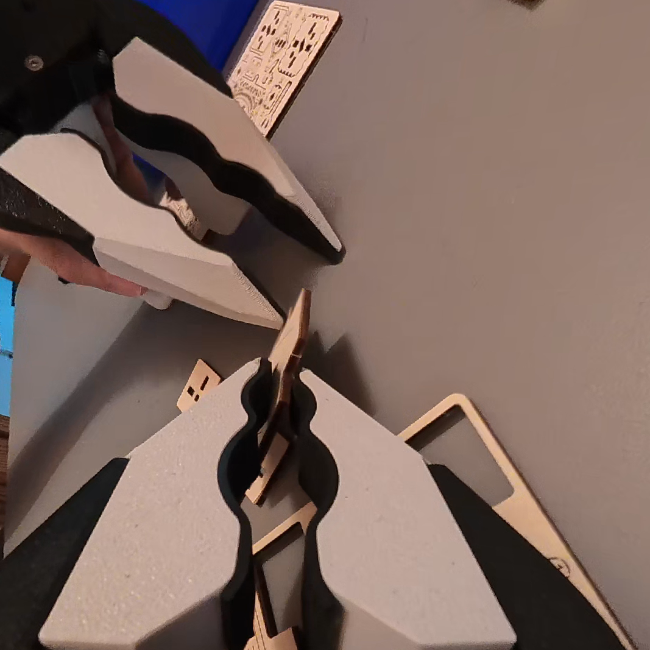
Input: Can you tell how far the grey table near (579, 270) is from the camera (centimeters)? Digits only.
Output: 12.3
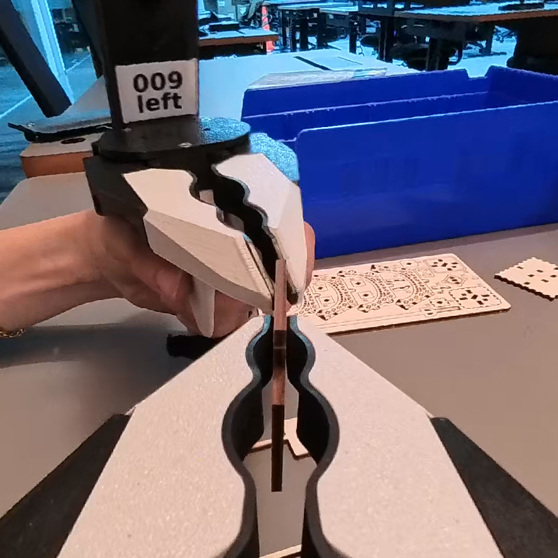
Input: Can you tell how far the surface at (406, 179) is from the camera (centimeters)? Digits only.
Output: 41.0
